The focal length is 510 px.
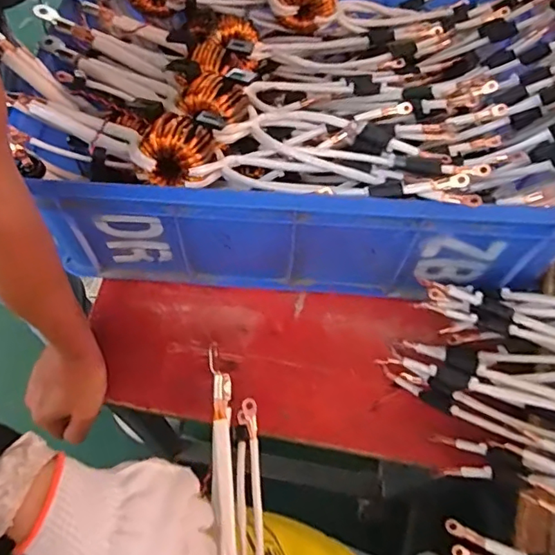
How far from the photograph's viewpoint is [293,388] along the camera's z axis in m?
0.60

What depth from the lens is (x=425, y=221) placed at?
49.0 centimetres

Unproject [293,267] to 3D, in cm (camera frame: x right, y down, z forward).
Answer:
(1.7, -1.4, 61.7)

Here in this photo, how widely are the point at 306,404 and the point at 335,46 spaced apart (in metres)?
0.46

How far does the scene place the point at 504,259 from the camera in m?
0.57

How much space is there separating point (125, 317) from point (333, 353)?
25.2 centimetres

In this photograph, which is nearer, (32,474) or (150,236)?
(32,474)

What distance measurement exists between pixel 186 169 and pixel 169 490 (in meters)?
0.29

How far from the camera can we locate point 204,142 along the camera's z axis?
50.8 cm

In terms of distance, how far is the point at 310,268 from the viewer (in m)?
0.62

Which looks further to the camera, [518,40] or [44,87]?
[518,40]

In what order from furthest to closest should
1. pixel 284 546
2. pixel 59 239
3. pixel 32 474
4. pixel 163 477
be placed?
pixel 59 239 → pixel 284 546 → pixel 163 477 → pixel 32 474

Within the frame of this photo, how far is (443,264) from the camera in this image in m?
0.60

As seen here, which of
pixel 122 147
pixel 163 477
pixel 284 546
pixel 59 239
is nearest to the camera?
pixel 163 477

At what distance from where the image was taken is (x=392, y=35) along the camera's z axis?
2.165ft

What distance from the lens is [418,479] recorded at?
0.98 metres

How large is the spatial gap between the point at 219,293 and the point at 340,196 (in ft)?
0.74

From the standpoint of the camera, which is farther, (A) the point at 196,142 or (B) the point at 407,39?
(B) the point at 407,39

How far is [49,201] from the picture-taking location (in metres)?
0.49

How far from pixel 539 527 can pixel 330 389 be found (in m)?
0.22

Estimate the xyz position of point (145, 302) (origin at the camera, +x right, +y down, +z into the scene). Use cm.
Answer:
(-16.3, 3.0, 63.1)

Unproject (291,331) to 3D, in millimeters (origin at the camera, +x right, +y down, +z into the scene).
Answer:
(14, 61, 629)

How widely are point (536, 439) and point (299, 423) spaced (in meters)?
0.22
